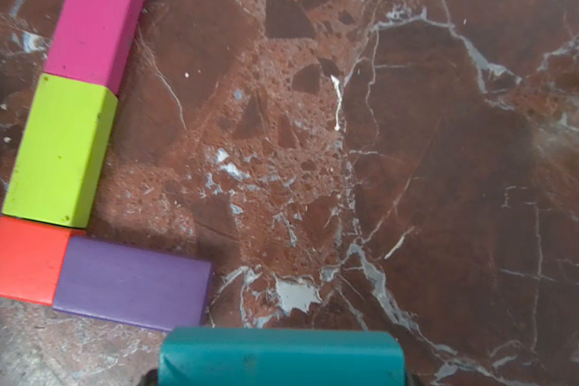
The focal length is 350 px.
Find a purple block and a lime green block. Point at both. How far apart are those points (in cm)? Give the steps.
Purple block: pixel (118, 284), depth ≈ 14.4 cm
Lime green block: pixel (70, 118), depth ≈ 15.2 cm
Difference in the image plane ≈ 7.0 cm
Depth difference = 15.2 − 14.4 = 0.8 cm
Distance = √(difference in the image plane² + depth difference²) = √(7.0² + 0.8²) = 7.0 cm
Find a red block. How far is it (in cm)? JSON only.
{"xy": [29, 245], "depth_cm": 14.4}
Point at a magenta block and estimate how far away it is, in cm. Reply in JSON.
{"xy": [104, 0], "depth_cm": 16.1}
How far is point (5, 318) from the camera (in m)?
0.15
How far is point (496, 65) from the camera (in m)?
0.18
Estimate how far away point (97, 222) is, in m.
0.16
